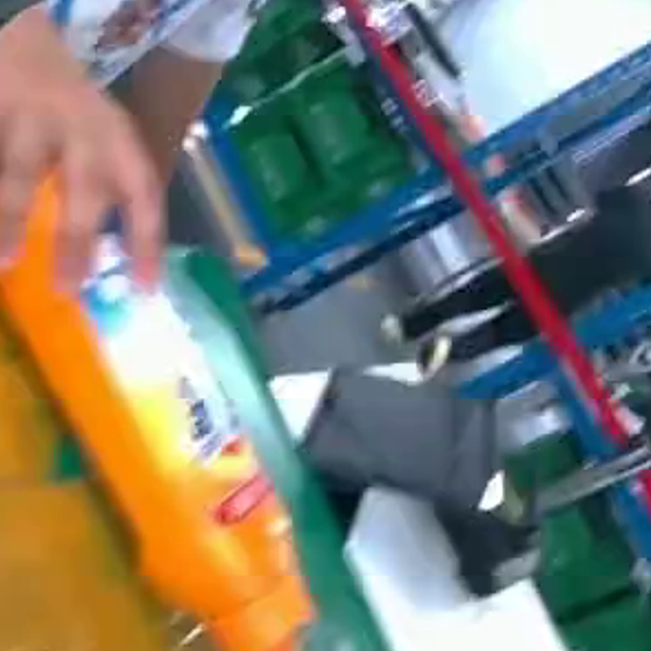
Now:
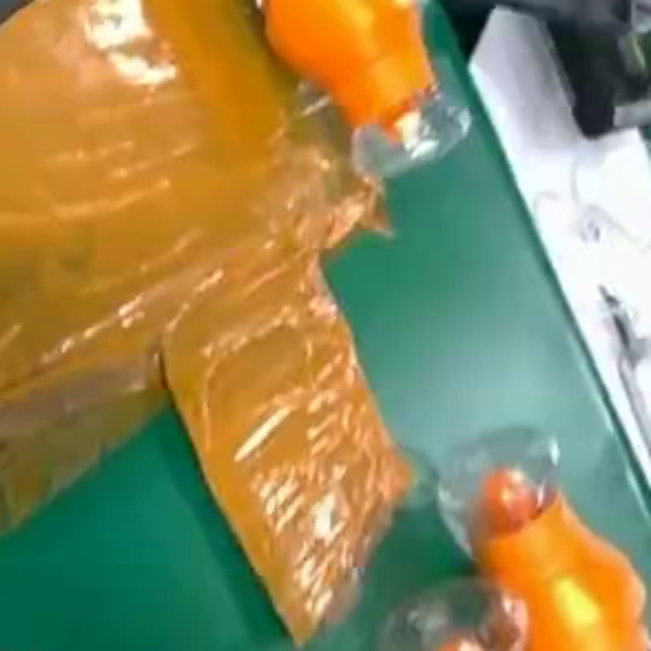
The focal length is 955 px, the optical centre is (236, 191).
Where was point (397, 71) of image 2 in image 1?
[272, 611]
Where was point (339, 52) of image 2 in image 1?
[213, 593]
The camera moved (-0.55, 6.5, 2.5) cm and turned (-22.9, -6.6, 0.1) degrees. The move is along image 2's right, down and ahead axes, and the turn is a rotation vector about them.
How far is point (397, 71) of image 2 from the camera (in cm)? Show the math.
In image 1: (272, 611)
Lens distortion: small
Without the rotation = (272, 611) rotated by (22.9, 6.6, -0.1) degrees = (377, 207)
Parallax in y = 207 - 71 = 136 px
Pixels from centre = 207 - 191 = 16 px
Depth = (focal length * move down - pixels from centre * move ahead) / parallax = (955 * 6.5 - 16 * 2.5) / 136 = (6207.5 - 40) / 136 = 6167.5 / 136 = 45.3 cm
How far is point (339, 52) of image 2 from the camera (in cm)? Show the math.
In image 1: (213, 593)
Lens distortion: small
Without the rotation = (213, 593) rotated by (22.9, 6.6, -0.1) degrees = (322, 190)
Parallax in y = 190 - 52 = 138 px
Pixels from centre = 190 - 191 = -1 px
Depth = (focal length * move down - pixels from centre * move ahead) / parallax = (955 * 6.5 - (-1) * 2.5) / 138 = (6207.5 - (-2.5)) / 138 = 6210 / 138 = 45.0 cm
